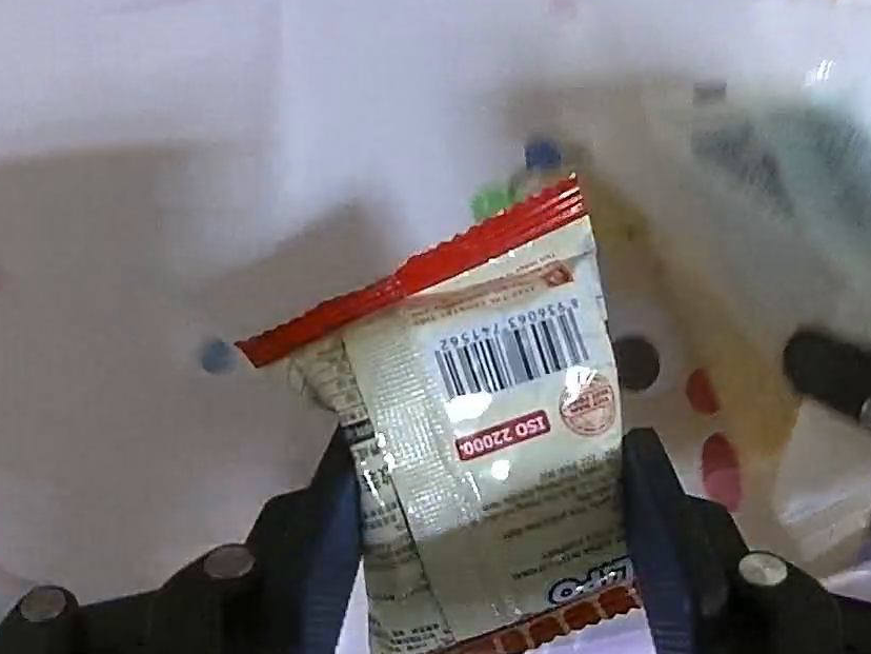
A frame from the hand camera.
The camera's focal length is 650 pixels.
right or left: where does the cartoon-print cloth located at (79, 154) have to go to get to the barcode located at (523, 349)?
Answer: Right.
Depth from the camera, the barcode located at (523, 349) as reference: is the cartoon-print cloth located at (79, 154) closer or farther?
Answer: Farther.
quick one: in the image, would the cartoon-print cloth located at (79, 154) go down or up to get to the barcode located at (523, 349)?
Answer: Down.
